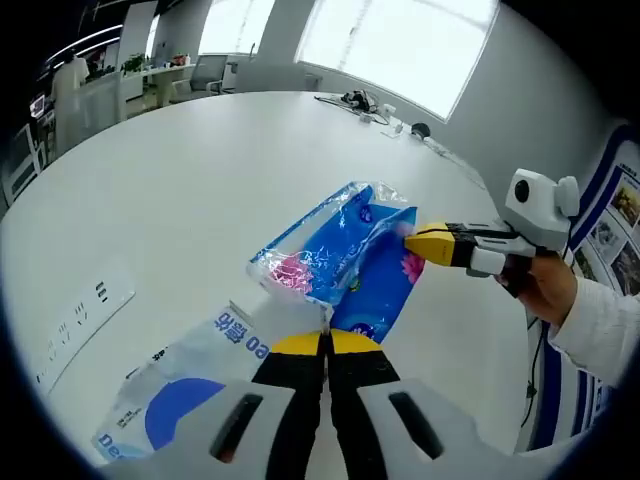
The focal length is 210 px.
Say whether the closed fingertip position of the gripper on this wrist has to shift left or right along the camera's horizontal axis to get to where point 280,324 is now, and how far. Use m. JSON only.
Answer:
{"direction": "left", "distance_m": 0.036}

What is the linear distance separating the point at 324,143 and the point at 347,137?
0.129m

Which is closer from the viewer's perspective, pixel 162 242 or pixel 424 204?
pixel 162 242

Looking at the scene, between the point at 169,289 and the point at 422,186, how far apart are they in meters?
0.557

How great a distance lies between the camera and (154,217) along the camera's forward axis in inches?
7.80

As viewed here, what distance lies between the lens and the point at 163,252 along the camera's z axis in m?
0.176

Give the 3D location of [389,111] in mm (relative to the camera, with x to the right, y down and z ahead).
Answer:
(402, -808, 1135)

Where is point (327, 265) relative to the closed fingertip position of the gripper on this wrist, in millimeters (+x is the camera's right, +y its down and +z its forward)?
(3, -33, 8)

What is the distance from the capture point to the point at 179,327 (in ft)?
0.454

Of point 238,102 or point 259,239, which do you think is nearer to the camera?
point 259,239

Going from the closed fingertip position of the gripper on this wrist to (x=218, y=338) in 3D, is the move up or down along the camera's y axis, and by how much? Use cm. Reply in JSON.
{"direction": "down", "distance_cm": 2.7}

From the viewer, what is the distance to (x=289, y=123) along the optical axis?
1.708 feet

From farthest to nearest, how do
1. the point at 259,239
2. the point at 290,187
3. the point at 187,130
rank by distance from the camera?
the point at 187,130 > the point at 290,187 > the point at 259,239

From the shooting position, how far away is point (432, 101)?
1406mm

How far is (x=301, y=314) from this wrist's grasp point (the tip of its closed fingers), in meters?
0.068

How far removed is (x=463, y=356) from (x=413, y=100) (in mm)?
1995

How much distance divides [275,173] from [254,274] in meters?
0.244

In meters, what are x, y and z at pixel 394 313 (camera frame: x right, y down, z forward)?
(0.050, 0.056, 0.143)

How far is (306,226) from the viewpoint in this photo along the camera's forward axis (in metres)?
0.151

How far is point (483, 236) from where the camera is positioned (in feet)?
0.552

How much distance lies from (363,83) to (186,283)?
7.028 ft

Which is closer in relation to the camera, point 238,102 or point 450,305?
point 450,305

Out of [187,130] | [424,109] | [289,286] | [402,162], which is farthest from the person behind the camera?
[424,109]

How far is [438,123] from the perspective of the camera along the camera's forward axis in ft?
4.826

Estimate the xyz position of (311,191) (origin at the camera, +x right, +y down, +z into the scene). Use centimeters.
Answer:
(-2.4, -7.2, 32.5)

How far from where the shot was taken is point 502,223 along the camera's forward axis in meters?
0.184

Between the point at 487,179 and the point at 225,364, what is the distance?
2122 mm
